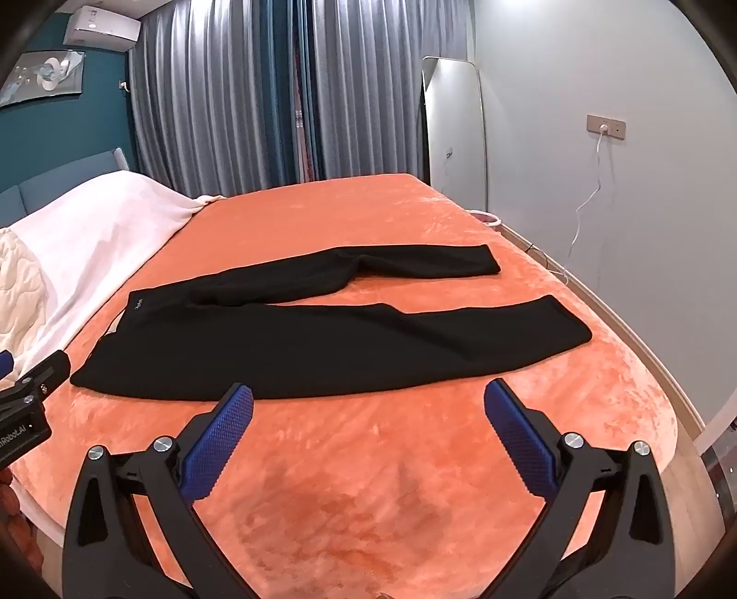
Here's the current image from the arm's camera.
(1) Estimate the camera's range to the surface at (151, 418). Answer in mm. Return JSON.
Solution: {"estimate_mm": 258}
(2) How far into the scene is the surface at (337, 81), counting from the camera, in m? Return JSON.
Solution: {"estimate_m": 1.496}
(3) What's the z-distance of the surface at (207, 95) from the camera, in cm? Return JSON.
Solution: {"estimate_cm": 138.0}
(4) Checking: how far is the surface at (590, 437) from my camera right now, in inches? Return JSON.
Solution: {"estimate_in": 8.3}
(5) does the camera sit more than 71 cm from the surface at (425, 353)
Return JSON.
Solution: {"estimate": false}
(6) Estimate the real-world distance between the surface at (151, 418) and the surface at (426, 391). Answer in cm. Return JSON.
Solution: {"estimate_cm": 35.7}
